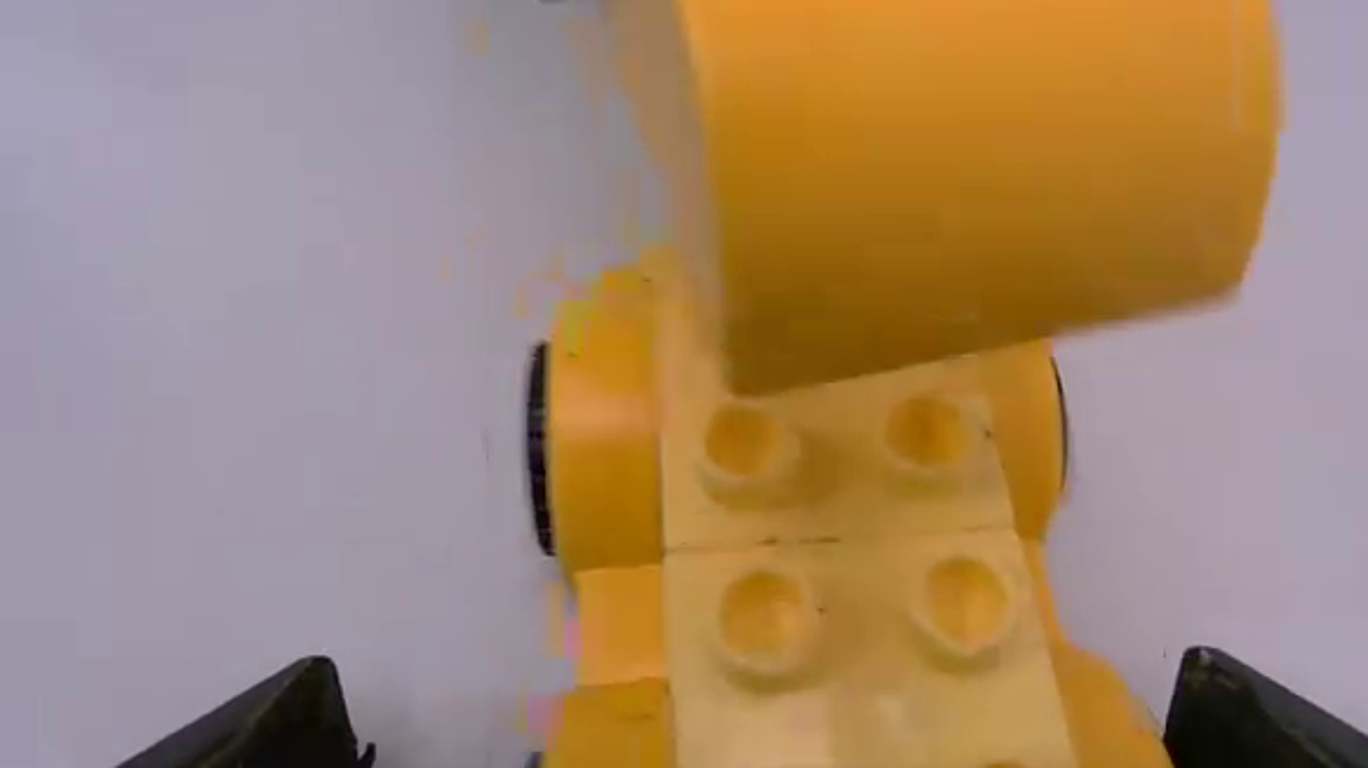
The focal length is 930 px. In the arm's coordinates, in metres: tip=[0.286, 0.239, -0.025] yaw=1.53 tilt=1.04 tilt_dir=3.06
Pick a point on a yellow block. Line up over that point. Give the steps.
Yellow block: pixel (875, 743)
Spot straight below the gripper: (761, 705)
Error right in the image ≈ 0.007 m
Error up in the image ≈ -0.009 m
Image right, in the arm's axes = (cos(yaw), sin(yaw)) = (cos(1.53), sin(1.53)) = (0.041, 0.999)
Image up, in the arm's axes = (-sin(yaw), cos(yaw)) = (-0.999, 0.041)
Move = error right × image right + error up × image up = 0.007 × (0.041, 0.999) + (-0.009) × (-0.999, 0.041) = (0.009, 0.007) m
Target = tip + move = (0.286, 0.239) + (0.009, 0.007) = (0.295, 0.246) m
Distance to move = √(0.009² + 0.007²) = 0.011 m
Lined up to begin with (within 0.02 m)? 0.011 < 0.02, so yes
